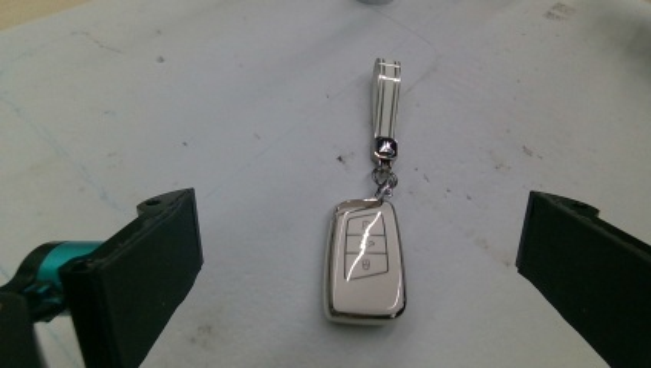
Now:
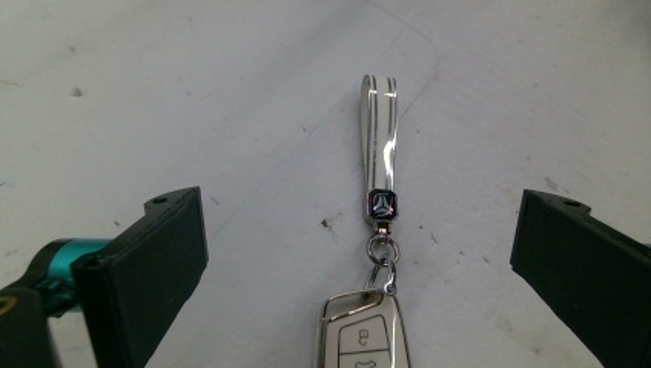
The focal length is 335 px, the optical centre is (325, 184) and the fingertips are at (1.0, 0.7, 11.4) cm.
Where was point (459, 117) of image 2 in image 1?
[452, 98]
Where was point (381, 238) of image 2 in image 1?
[383, 169]
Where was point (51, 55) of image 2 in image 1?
[144, 35]
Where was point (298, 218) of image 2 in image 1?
[320, 153]
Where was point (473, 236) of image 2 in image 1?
[459, 180]
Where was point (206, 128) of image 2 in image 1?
[252, 89]
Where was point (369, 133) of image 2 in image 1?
[377, 98]
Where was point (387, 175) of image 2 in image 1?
[391, 129]
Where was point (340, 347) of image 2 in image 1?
[347, 230]
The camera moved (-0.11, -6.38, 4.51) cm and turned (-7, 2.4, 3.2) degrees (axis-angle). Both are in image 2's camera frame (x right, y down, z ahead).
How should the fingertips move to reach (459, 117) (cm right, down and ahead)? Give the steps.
Same point in image 1: (452, 98)
Lens distortion: small
With the camera's turn undone = (452, 98) rotated by (7, -2.4, -3.2) degrees = (435, 48)
Parallax in y = 48 - 117 = -69 px
Pixels from centre = 48 - 184 = -136 px
Depth = (focal length × move down - pixels from centre × move ahead) / parallax = (335 × (-6.38) - (-136) × 4.51) / (-69) = (-2137.3 - (-613.36)) / (-69) = -1523.94 / (-69) = 22.1 cm
Right of the camera = (x - centre x) × depth / focal length = (459 - 325) × 22.1 / 335 = 8.8 cm
Down from the camera = (y - centre y) × depth / focal length = (117 - 184) × 22.1 / 335 = -4.4 cm
Offset = (right, down, depth) - fingertips = (8.8, -4.4, 22.1) - (1.0, 0.7, 11.4) = (7.8, -5.1, 10.7) cm
Would the fingertips close on that exact spot? no
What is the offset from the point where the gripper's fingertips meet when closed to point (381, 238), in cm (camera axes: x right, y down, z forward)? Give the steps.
Same point in image 1: (383, 169)
Lens distortion: small
With the camera's turn undone = (383, 169) rotated by (7, -2.4, -3.2) degrees = (367, 125)
Parallax in y = 125 - 238 = -113 px
Pixels from centre = 125 - 184 = -59 px
Depth = (focal length × move down - pixels from centre × move ahead) / parallax = (335 × (-6.38) - (-59) × 4.51) / (-113) = (-2137.3 - (-266.09)) / (-113) = -1871.21 / (-113) = 16.6 cm
Right of the camera = (x - centre x) × depth / focal length = (381 - 325) × 16.6 / 335 = 2.8 cm
Down from the camera = (y - centre y) × depth / focal length = (238 - 184) × 16.6 / 335 = 2.7 cm
Offset = (right, down, depth) - fingertips = (2.8, 2.7, 16.6) - (1.0, 0.7, 11.4) = (1.8, 2.0, 5.2) cm
Would the fingertips close on that exact spot? no
